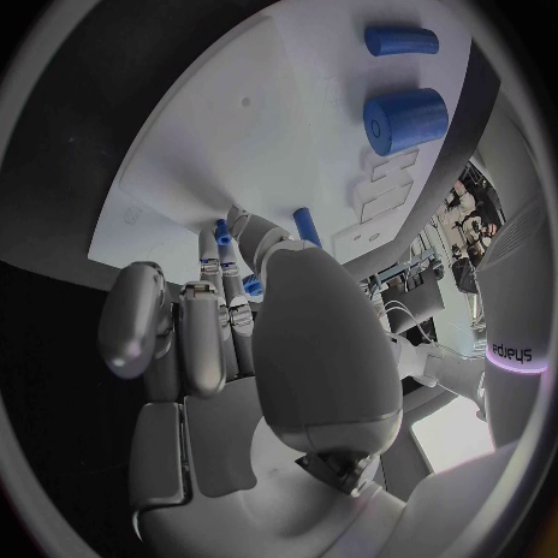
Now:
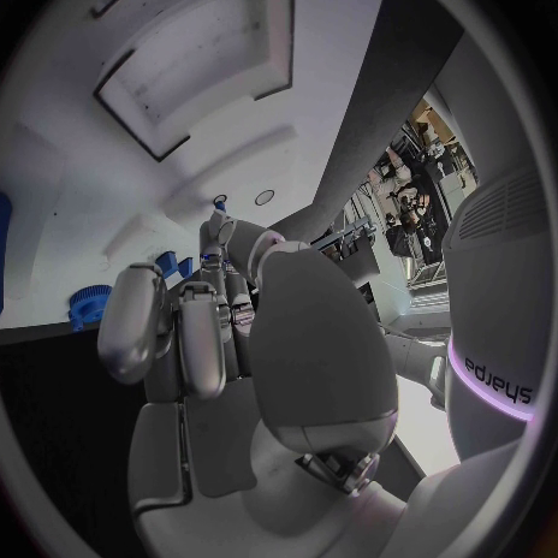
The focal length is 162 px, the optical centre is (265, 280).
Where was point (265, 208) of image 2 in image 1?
[369, 243]
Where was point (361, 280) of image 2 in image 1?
[424, 315]
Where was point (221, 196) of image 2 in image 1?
[357, 235]
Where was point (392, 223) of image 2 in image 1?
[458, 255]
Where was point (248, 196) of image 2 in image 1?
[366, 236]
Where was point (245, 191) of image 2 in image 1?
[367, 234]
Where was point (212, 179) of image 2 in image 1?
[359, 228]
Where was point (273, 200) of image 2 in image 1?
[375, 238]
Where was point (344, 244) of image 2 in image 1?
[410, 276]
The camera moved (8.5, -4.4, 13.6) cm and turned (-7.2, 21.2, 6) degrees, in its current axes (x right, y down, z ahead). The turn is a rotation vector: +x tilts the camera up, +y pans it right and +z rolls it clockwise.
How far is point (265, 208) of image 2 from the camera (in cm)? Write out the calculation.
Same point in image 1: (369, 243)
Lens distortion: too large to triangulate
Depth by eye ≈ 18.6 cm
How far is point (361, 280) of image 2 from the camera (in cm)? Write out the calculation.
Same point in image 1: (424, 315)
Lens distortion: too large to triangulate
Depth by eye ≈ 132.6 cm
